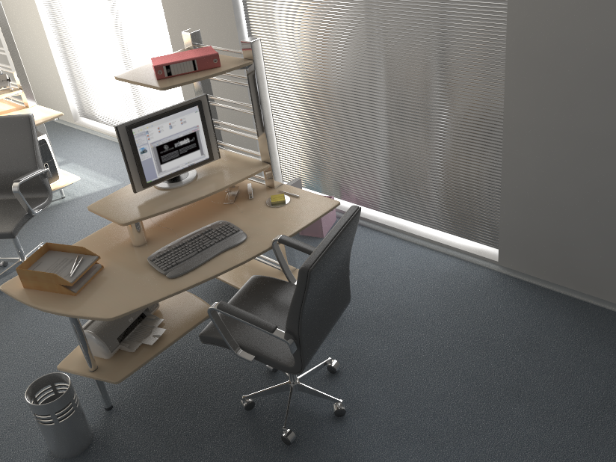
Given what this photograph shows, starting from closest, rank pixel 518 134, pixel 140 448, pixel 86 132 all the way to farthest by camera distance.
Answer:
pixel 140 448, pixel 518 134, pixel 86 132

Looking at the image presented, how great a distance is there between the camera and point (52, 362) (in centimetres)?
381

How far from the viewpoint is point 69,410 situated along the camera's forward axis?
311 centimetres

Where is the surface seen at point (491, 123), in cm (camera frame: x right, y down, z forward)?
(102, -59, 367)

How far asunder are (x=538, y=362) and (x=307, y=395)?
1180mm

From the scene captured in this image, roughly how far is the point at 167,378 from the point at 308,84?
213cm

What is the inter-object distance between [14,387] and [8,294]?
80 centimetres

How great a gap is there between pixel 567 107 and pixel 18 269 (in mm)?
2756

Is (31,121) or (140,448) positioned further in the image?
(31,121)

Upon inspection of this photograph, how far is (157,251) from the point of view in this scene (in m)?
3.27

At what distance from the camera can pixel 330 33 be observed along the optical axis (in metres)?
4.12

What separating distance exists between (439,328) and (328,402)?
78 centimetres

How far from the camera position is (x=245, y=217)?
11.4 ft

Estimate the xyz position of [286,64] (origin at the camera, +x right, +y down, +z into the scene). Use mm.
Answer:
(-146, -1137, 4513)

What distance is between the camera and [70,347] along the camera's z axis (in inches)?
154

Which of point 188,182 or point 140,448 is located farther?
point 188,182

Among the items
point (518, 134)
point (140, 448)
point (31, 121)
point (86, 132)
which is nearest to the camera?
point (140, 448)

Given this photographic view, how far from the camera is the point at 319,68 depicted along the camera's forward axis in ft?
14.2

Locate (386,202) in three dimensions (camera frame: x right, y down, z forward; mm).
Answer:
(537, -191, 4515)

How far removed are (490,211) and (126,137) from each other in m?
2.13

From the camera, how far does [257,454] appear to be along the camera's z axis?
10.1ft

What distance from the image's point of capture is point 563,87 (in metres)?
3.22

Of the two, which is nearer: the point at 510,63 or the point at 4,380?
the point at 510,63
